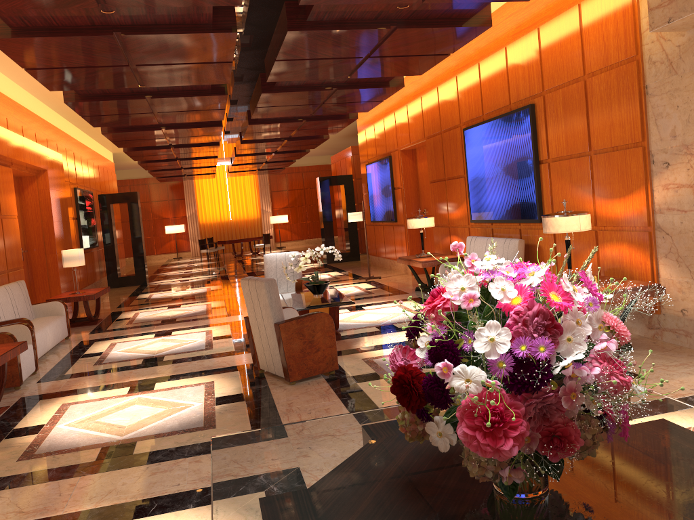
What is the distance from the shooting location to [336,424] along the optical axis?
7.10 ft

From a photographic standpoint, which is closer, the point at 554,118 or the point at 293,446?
the point at 293,446

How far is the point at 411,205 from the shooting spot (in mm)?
12607

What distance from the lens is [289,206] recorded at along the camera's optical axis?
93.5 ft

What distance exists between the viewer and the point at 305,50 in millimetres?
6558

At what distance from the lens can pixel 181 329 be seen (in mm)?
8707

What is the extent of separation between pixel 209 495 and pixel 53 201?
369 inches

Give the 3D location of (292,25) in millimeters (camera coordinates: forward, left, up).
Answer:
(5824, 529, 2044)

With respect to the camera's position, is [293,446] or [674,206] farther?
[674,206]

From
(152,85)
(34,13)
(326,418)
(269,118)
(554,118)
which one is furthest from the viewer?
(269,118)

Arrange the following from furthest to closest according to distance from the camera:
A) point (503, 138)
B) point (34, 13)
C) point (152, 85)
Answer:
point (503, 138) → point (152, 85) → point (34, 13)

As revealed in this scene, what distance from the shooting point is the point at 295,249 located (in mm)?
25726

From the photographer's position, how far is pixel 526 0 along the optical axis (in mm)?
5542

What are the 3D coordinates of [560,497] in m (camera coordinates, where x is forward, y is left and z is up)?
(1.50, -0.53, -0.66)

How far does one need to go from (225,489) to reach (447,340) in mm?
840

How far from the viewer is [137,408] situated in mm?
5069

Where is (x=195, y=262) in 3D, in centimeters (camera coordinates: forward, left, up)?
(2333, 588, -103)

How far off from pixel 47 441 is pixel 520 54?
657 centimetres

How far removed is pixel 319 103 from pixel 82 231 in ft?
23.6

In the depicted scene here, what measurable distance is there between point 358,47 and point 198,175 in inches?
661

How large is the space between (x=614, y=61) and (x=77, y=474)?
576cm

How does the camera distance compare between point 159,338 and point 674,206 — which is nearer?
point 674,206

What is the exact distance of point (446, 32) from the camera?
6.37 meters
